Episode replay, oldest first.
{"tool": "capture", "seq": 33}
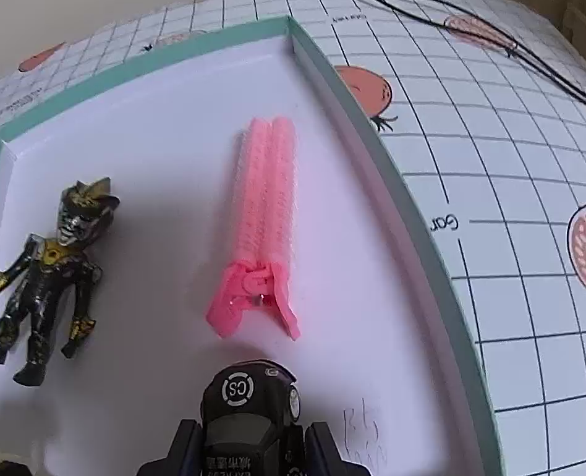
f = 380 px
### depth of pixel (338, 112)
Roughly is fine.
About 20 cm

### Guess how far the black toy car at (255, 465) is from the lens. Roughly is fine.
About 9 cm

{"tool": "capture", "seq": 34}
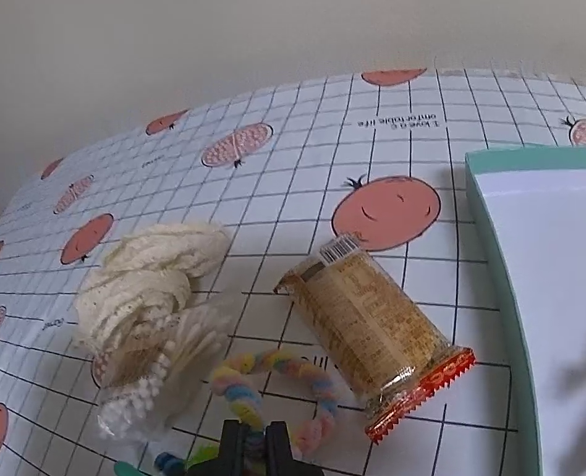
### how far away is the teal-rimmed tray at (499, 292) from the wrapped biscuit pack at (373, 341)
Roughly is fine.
About 7 cm

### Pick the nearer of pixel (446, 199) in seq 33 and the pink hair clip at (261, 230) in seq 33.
The pink hair clip at (261, 230) in seq 33

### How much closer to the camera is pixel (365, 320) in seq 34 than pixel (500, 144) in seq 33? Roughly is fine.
4 cm

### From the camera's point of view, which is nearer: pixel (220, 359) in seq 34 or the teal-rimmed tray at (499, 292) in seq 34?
The teal-rimmed tray at (499, 292) in seq 34

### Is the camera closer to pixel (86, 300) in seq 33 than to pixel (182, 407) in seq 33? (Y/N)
N

